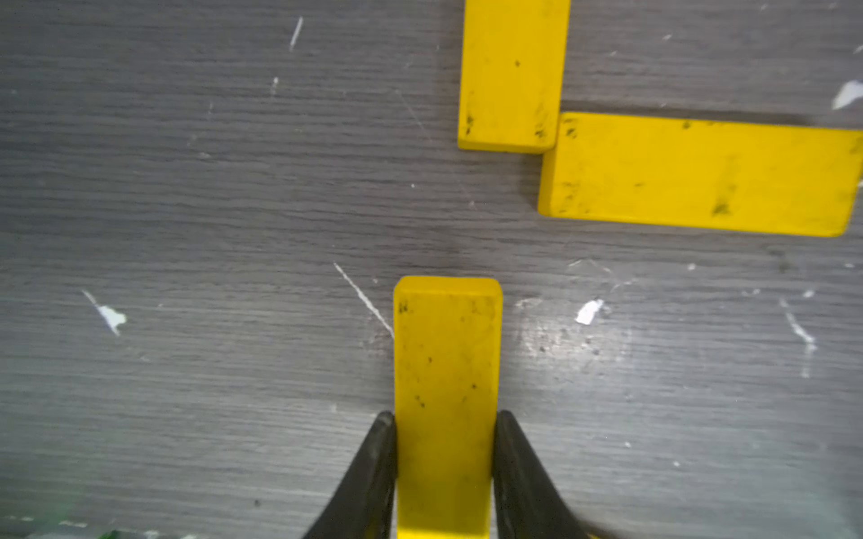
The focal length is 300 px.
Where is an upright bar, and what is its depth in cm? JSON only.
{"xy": [513, 74], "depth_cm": 8.5}
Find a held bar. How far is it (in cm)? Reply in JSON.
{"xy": [446, 355], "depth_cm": 7.8}
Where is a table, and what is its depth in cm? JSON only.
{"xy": [187, 234], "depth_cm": 11.2}
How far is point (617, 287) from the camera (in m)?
0.108
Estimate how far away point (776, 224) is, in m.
0.090
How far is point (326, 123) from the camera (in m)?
0.103
